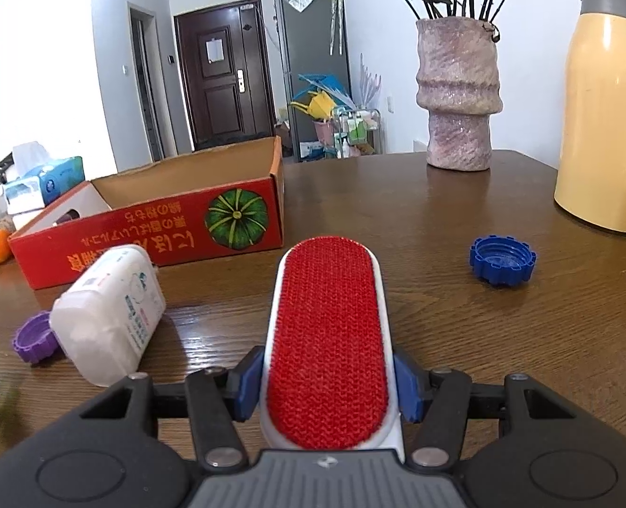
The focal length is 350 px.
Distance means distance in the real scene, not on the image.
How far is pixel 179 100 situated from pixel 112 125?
190.2cm

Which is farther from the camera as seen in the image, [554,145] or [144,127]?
[144,127]

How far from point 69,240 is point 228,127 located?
462.6 cm

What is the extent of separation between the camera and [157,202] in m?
0.298

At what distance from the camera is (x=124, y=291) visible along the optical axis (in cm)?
20.1

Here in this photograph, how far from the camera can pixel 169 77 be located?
12.236ft

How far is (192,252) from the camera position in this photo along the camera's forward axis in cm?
32.9

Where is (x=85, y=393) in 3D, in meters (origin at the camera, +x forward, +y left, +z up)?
(0.191, 0.158, -0.093)

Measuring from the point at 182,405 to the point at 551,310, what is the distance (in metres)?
0.241

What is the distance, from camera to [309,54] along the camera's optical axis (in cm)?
265.8

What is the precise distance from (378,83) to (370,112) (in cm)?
21.0

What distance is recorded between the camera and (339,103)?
2374 millimetres

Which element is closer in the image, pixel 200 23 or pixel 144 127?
pixel 144 127

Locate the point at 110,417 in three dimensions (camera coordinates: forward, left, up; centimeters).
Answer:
(6.9, 5.1, -3.9)

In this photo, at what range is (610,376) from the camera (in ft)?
0.481

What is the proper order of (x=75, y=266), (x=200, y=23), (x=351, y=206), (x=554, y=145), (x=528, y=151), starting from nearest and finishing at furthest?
1. (x=75, y=266)
2. (x=351, y=206)
3. (x=554, y=145)
4. (x=528, y=151)
5. (x=200, y=23)

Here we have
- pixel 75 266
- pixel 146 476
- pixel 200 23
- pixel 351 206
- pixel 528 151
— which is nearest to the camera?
pixel 146 476

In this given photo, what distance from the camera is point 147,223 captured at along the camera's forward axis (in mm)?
308

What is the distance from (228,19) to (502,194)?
4739 mm

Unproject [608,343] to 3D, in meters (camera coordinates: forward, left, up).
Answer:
(0.168, -0.198, -0.057)

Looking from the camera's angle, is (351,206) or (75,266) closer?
(75,266)

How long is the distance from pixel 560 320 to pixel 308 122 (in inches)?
116.44

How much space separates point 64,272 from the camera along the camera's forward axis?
32.4cm
